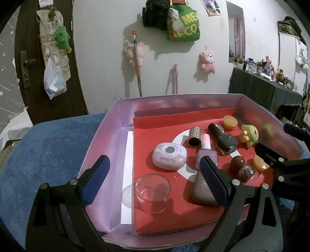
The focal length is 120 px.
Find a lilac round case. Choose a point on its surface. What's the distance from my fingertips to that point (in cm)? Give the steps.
Where the fingertips would meet: at (153, 154), depth ≈ 13.1 cm
Lilac round case: at (169, 156), depth ≈ 16.3 cm
Ahead = object depth - fingertip depth = 16.3 - 13.1 = 3.2 cm
Right of the fingertips ≈ 2.3 cm
Down from the fingertips ≈ 1.1 cm
Distance = √(ahead² + right² + down²) = √(3.2² + 2.3² + 1.1²) = 4.1 cm
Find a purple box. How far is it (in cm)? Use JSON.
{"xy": [100, 147], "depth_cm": 14.8}
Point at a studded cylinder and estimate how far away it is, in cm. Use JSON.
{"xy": [195, 136], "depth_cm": 19.3}
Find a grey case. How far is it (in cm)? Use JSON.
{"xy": [199, 194], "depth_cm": 11.6}
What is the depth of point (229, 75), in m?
1.194
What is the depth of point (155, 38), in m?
0.954
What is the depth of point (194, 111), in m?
0.255
